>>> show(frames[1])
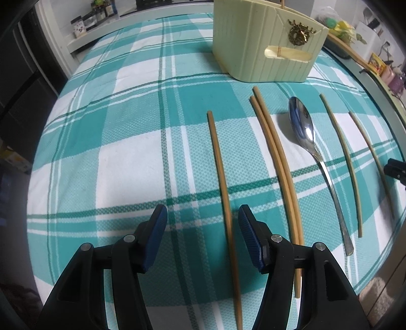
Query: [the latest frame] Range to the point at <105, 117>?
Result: 17.7cm
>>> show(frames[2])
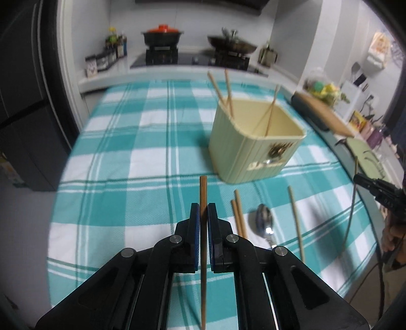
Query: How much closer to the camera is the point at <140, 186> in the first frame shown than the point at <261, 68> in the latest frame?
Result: 75.5cm
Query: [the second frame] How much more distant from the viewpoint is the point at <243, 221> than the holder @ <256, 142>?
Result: 3.7cm
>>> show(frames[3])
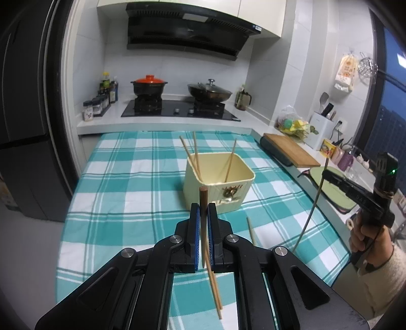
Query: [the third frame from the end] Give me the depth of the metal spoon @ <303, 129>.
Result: 14.1cm
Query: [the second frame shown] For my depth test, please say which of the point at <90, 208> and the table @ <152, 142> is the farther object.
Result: the table @ <152, 142>
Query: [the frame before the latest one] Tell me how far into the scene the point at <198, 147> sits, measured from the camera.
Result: 36.8cm
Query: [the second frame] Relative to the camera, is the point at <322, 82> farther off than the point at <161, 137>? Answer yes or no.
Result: yes
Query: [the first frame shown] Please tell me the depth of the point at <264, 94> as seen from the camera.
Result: 18.8cm
